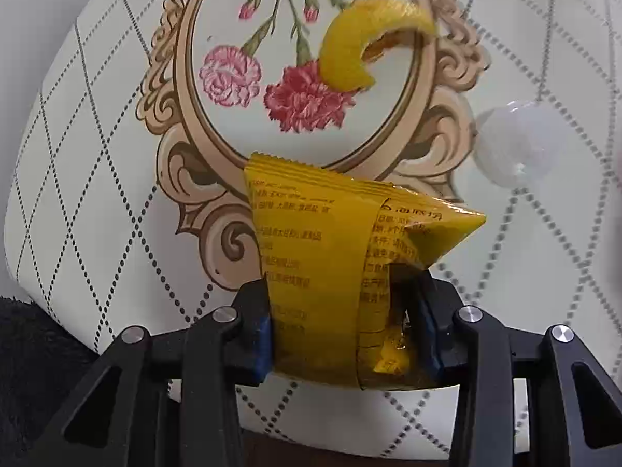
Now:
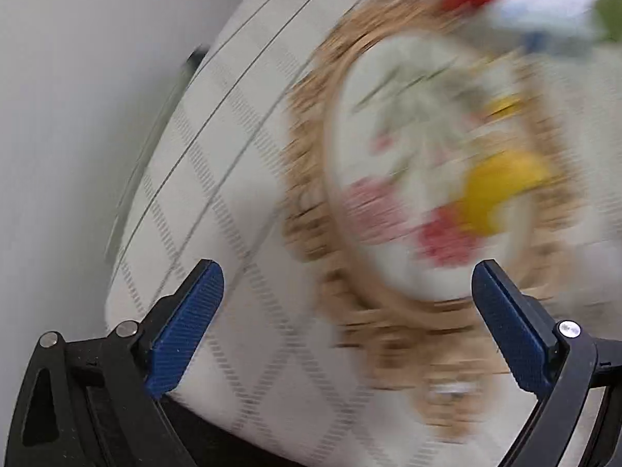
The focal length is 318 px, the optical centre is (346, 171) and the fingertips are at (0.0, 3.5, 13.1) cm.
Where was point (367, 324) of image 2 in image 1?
[203, 203]
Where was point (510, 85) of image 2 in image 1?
out of view
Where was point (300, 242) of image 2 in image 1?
[150, 118]
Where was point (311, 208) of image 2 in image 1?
[162, 84]
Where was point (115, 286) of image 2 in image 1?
[10, 204]
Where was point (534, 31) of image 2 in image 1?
out of view
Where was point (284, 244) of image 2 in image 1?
[136, 124]
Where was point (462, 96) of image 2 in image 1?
out of view
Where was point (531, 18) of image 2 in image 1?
out of view
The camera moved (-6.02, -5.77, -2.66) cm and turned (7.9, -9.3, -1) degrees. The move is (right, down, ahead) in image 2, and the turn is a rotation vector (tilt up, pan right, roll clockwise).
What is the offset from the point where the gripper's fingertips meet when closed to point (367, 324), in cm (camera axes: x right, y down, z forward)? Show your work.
Match in image 1: (203, 203)
Lens distortion: too large to triangulate
Depth ~ 18.1 cm
Right of the camera ~ 1.3 cm
Down from the camera ~ 9.5 cm
Offset = (right, down, depth) - fingertips = (1.3, 9.5, 18.1) - (0.0, 3.5, 13.1) = (1.3, 6.0, 5.0) cm
Between the fingers? no
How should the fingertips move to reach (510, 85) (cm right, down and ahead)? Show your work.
Match in image 1: out of view, so can't triangulate
Depth ~ 22.1 cm
Right of the camera ~ 13.0 cm
Down from the camera ~ -6.8 cm
Offset = (right, down, depth) - fingertips = (13.0, -6.8, 22.1) - (0.0, 3.5, 13.1) = (13.0, -10.3, 9.0) cm
Between the fingers? no
